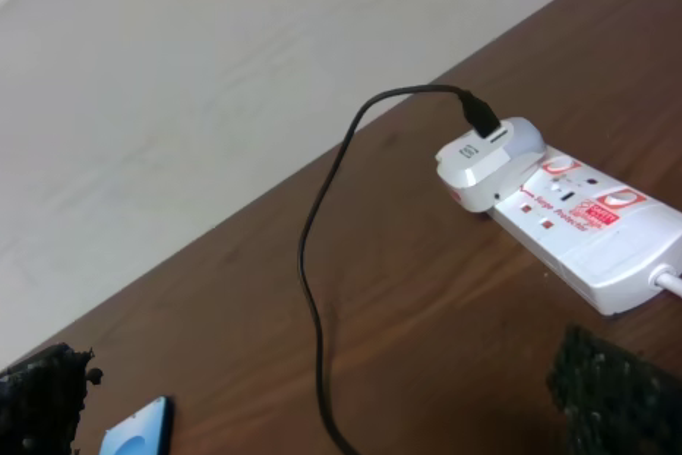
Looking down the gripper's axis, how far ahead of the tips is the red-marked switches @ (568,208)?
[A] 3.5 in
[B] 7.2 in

B

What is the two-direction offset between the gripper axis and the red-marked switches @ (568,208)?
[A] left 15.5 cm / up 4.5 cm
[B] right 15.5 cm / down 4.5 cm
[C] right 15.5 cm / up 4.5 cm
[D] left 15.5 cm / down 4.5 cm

B

